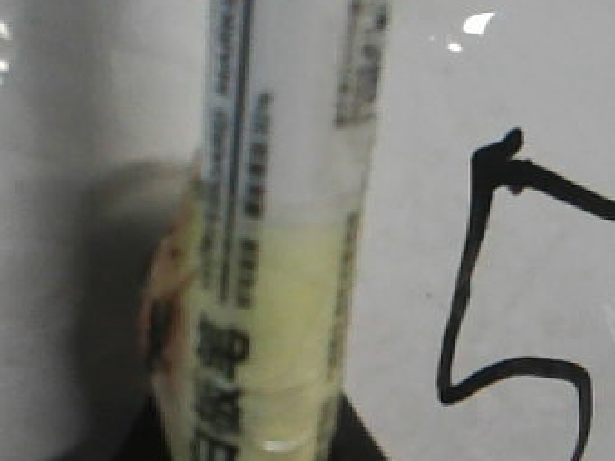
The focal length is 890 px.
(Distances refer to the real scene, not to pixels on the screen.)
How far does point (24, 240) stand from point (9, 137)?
0.035 feet

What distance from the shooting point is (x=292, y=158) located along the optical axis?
72 mm

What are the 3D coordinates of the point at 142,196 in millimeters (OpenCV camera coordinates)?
(-17, -3, 92)

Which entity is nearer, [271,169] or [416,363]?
[271,169]

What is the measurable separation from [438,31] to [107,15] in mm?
41

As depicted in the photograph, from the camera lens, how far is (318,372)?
8.2 cm

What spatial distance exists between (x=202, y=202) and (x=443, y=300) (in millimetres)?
57

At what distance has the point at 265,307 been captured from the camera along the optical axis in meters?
0.077

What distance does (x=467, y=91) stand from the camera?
4.40 inches

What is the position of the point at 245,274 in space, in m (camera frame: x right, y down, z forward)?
(-0.005, 0.004, 0.076)

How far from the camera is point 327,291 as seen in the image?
0.079m

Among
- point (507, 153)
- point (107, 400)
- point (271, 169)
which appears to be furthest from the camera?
point (507, 153)

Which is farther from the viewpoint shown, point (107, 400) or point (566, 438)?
point (566, 438)

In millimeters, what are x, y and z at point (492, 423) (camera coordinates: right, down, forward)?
(29, 31, 147)

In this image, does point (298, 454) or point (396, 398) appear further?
point (396, 398)

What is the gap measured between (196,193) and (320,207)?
0.52 inches

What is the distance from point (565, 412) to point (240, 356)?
0.097m

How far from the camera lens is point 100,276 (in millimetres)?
92

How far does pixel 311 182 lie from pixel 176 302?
19 mm

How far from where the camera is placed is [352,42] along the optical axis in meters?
0.070

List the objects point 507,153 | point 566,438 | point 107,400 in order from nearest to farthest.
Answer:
1. point 107,400
2. point 507,153
3. point 566,438

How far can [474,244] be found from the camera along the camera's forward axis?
124mm

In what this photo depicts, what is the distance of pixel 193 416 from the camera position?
8.3 centimetres
